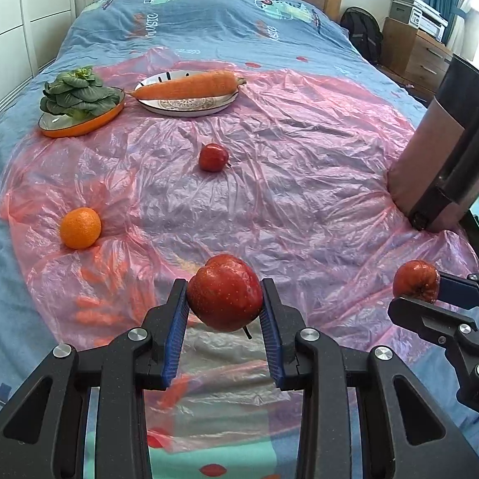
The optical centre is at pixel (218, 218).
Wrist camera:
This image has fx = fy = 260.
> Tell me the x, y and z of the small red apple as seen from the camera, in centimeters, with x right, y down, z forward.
[-0.8, -7.5, 29.0]
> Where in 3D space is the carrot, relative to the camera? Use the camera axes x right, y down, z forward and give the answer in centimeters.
[-5.4, -22.9, 38.6]
